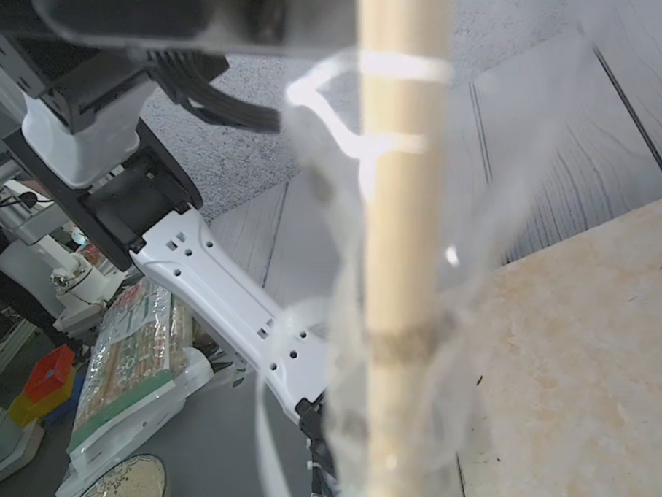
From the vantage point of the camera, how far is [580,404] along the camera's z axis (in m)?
0.416

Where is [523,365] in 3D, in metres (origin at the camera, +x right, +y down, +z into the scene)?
(0.202, 0.114, 0.481)

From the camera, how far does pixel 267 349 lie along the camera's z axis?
39.2cm

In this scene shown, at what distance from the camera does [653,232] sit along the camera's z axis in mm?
514

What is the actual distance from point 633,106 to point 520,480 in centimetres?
42.3

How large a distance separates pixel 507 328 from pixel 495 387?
77 millimetres

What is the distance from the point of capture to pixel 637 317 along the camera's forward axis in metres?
0.449

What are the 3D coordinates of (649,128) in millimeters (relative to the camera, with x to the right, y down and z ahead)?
(388, -135, 557)

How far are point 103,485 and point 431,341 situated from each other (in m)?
0.719

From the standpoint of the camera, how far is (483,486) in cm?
41.1

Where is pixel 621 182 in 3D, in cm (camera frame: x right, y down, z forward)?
(37.5, -7.8, 59.0)

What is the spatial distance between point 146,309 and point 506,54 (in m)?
0.612

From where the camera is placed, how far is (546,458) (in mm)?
398

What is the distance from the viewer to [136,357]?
718 millimetres

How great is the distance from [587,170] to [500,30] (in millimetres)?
201

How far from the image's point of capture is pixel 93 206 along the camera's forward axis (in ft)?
1.281

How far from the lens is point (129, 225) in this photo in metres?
0.405
